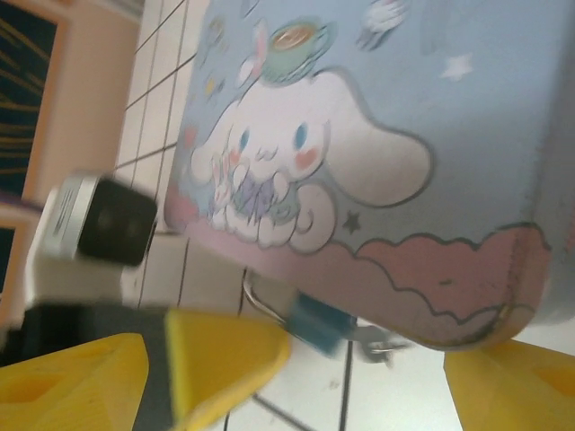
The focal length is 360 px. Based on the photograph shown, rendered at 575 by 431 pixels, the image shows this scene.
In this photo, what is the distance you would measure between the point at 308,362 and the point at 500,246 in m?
0.155

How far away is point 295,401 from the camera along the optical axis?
200 millimetres

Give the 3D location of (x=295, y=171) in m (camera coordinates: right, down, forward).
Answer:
(0.003, -0.015, 0.112)

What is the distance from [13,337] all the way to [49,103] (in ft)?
1.941

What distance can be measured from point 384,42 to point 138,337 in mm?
100

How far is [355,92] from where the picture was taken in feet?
0.322

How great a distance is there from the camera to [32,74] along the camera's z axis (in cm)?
57.1

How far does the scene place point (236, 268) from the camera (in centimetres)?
26.5

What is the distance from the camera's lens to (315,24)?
0.379ft

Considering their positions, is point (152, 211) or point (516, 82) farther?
point (152, 211)

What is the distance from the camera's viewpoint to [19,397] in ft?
0.231

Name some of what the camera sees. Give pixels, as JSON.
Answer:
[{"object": "tiny blue-bodied padlock", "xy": [315, 324]}]

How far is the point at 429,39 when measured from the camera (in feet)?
0.271

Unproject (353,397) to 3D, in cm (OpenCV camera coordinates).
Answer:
(3.2, 8.7, 17.1)

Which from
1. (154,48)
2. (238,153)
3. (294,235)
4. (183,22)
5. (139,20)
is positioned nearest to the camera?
(294,235)

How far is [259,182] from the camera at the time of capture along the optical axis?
127 mm

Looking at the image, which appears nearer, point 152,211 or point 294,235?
point 294,235

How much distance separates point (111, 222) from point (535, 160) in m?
0.165
